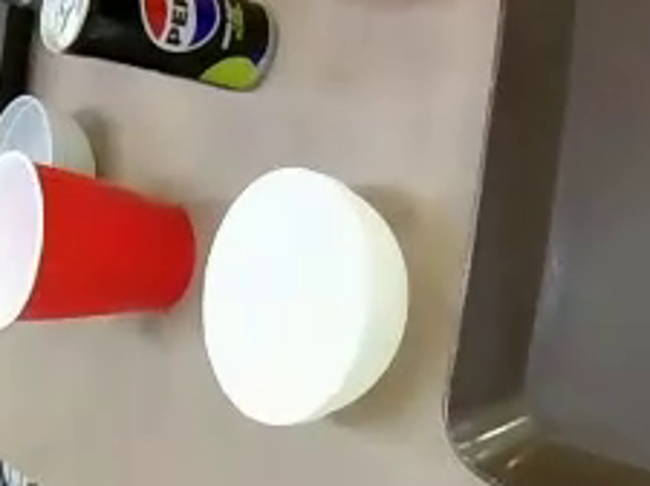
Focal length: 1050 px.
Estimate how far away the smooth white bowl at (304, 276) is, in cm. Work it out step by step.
Actual size ≈ 10.7 cm
Edge pixels: (304, 169), (304, 420)
Size in pixels = 420 − 169 = 251 px
Depth = focal length × actual size ÷ size in pixels = 1050 × 10.7 ÷ 251 = 44.8 cm
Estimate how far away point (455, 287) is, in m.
0.430
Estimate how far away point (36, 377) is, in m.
0.763
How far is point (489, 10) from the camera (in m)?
0.414
